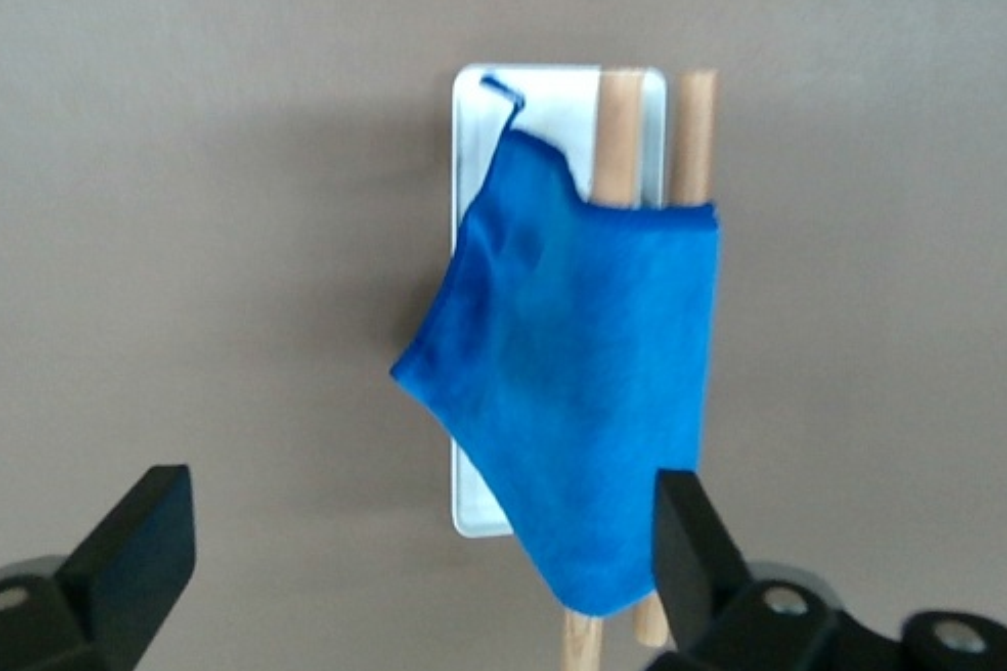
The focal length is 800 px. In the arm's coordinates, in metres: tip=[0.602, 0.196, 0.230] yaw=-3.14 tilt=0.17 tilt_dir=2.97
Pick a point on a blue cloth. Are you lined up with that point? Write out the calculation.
Blue cloth: at (555, 354)
Where the gripper would land: (373, 291)
Offset right in the image ≈ 0.060 m
Offset up in the image ≈ -0.002 m
Image right, in the arm's axes = (cos(yaw), sin(yaw)) = (cos(-3.14), sin(-3.14)) = (-1.000, -0.002)
Image up, in the arm's axes = (-sin(yaw), cos(yaw)) = (0.002, -1.000)
Move = offset right × image right + offset up × image up = 0.060 × (-1.000, -0.002) + (-0.002) × (0.002, -1.000) = (-0.060, 0.002) m
Goal = tip + move = (0.602, 0.196) + (-0.060, 0.002) = (0.542, 0.198) m
Distance to move = √((-0.060)² + 0.002²) = 0.060 m
Lined up (within 0.02 m)? 0.060 ≥ 0.02, so no
